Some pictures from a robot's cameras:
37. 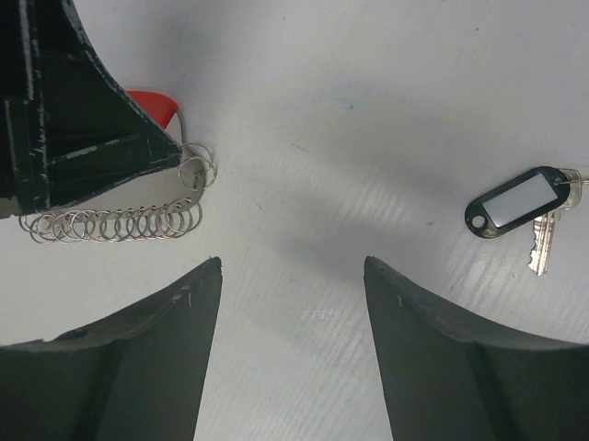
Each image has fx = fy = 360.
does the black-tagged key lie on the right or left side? right
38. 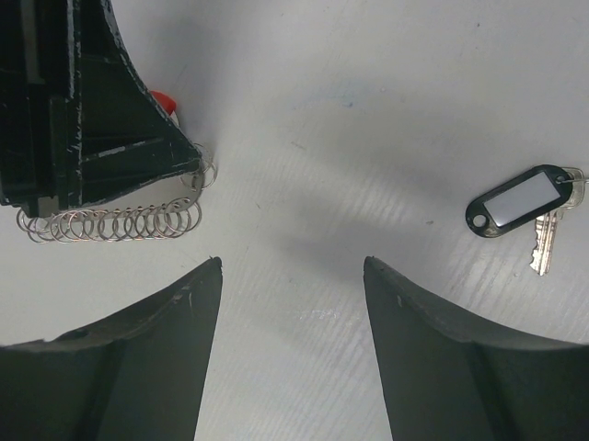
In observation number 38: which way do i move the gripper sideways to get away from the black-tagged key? left
